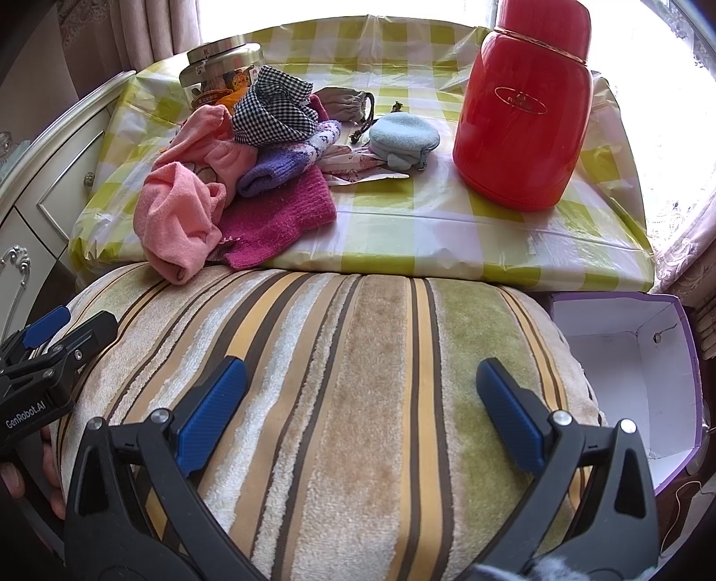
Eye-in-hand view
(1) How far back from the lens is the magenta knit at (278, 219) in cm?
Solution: 21.8 centimetres
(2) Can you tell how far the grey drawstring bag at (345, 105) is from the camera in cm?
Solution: 33.5 centimetres
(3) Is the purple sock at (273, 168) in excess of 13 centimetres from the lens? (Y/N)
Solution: Y
